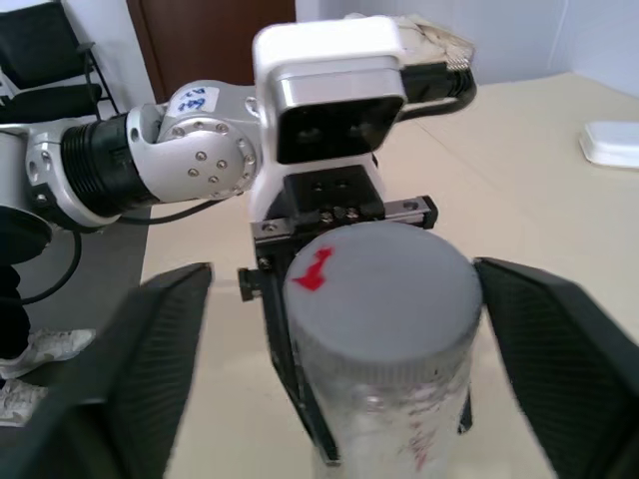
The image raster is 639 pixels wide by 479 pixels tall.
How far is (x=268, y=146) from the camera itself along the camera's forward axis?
146mm

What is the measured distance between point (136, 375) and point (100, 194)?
0.188 meters

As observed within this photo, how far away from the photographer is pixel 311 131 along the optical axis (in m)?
0.127

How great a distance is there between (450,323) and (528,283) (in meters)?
0.019

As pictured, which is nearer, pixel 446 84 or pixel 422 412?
pixel 422 412

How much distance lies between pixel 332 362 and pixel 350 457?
0.137 feet

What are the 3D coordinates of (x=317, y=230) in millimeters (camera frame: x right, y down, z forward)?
(1, -1, 148)

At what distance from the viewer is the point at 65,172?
0.699 ft

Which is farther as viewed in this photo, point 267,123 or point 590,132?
point 590,132

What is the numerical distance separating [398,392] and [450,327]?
0.018 metres

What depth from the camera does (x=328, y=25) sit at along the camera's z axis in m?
0.116

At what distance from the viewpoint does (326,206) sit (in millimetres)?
152

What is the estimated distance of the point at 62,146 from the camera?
214 mm

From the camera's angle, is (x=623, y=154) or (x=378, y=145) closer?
(x=378, y=145)

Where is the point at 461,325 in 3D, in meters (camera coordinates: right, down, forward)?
(0.033, 0.021, 0.088)

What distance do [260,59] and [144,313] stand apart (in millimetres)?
81

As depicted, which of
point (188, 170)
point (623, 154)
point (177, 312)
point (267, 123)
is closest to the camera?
point (177, 312)

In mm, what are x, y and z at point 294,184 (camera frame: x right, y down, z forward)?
(-8, -19, 157)

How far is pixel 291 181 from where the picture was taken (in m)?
0.158

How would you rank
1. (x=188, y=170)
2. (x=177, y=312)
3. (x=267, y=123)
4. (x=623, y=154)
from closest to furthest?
(x=177, y=312)
(x=267, y=123)
(x=188, y=170)
(x=623, y=154)

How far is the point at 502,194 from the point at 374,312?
0.425 m

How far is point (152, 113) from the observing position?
0.721 feet

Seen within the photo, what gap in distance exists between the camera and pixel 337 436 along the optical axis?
0.108 metres
